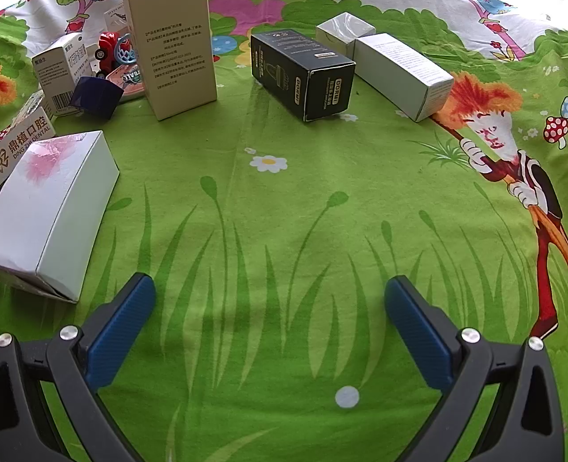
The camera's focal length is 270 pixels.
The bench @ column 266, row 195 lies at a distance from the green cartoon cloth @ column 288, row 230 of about 1 inch.
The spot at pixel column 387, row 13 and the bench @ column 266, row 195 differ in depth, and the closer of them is the bench @ column 266, row 195.
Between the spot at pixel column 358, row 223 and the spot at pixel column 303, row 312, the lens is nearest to the spot at pixel column 303, row 312.
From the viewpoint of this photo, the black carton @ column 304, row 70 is 6 inches away.
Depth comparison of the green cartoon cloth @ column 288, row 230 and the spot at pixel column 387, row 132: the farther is the spot at pixel column 387, row 132.
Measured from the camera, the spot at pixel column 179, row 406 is 3 inches away.
